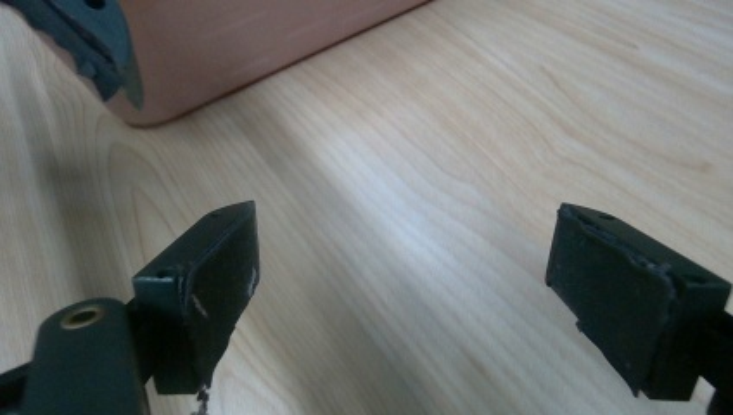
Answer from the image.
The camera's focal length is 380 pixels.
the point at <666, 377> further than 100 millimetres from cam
no

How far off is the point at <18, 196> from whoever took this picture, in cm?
19.1 centimetres

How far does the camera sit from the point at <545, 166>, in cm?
18.1 centimetres

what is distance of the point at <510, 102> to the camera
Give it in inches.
8.1 inches

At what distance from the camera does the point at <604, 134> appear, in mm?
190 millimetres

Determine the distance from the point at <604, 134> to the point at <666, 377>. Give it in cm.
15.9 centimetres

